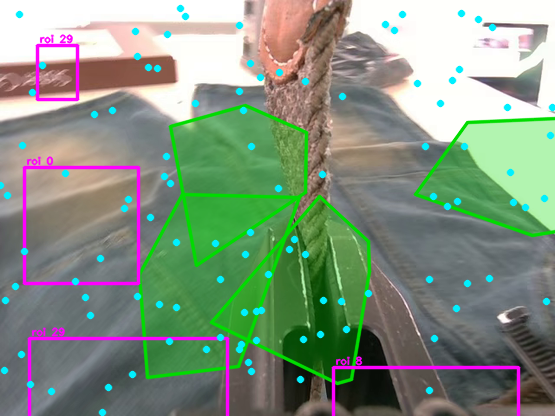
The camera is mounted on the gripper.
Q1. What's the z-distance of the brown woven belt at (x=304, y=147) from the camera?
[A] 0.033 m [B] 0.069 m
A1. B

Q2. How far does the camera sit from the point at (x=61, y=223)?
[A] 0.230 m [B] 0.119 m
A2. A

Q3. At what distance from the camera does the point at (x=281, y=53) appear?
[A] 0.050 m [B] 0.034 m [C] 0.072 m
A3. C

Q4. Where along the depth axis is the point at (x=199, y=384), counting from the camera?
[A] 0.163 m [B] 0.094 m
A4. A

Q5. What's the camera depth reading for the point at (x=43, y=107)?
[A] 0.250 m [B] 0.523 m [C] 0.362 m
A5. C

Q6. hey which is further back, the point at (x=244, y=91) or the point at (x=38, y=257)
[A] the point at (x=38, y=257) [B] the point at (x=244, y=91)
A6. B

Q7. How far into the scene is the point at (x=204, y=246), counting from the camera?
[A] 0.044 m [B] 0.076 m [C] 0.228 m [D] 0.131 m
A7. C

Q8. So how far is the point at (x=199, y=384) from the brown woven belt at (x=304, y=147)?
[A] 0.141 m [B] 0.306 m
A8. A

